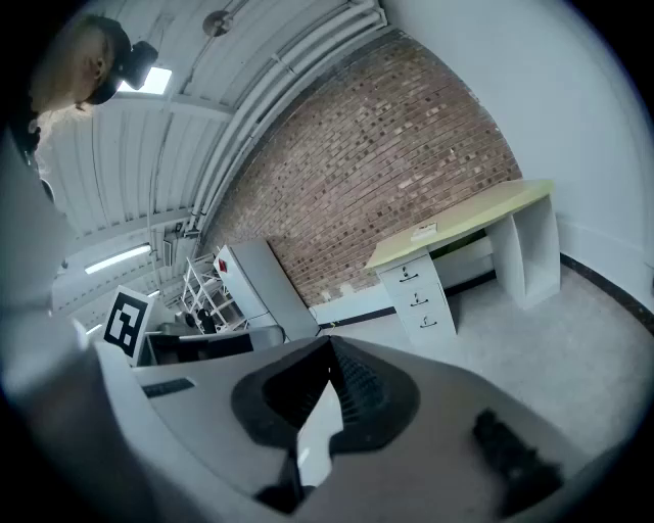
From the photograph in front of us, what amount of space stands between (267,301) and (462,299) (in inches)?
75.83

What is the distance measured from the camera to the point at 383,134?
1054 mm

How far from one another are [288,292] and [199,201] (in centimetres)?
198.1

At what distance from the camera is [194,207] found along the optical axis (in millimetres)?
1914

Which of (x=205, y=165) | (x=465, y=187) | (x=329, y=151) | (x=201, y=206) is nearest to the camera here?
(x=465, y=187)

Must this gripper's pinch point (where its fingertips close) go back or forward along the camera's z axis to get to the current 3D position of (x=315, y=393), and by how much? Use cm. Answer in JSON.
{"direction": "back", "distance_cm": 2.1}

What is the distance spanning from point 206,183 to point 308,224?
163.8cm

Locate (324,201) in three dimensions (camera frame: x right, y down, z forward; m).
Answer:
(-0.064, -0.606, 1.498)

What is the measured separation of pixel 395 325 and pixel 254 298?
146.5 cm

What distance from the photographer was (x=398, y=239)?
1.088m

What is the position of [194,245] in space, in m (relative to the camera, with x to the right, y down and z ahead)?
(-3.166, -0.372, 2.896)

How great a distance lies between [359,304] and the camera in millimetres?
1736

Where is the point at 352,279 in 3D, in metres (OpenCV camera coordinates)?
(0.234, 0.196, 1.676)

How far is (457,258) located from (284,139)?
6.785ft

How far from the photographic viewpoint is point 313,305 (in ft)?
6.808

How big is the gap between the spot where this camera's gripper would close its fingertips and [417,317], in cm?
105.4

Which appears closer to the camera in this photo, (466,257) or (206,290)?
(466,257)

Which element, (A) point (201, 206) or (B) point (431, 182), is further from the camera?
(A) point (201, 206)

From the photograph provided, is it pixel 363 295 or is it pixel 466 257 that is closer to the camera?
pixel 466 257

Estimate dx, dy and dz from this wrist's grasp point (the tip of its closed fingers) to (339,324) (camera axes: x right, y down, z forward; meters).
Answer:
(0.125, 0.770, 1.828)

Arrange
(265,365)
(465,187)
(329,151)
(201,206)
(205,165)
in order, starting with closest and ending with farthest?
1. (265,365)
2. (465,187)
3. (329,151)
4. (205,165)
5. (201,206)

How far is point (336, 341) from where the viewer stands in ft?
0.334

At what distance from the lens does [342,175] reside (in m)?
1.329

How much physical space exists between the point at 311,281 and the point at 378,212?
1146mm

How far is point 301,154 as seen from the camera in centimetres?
140.8

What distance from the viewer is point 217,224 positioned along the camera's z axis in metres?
2.462

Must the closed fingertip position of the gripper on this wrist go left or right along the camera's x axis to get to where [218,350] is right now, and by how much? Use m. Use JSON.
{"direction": "left", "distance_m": 0.102}
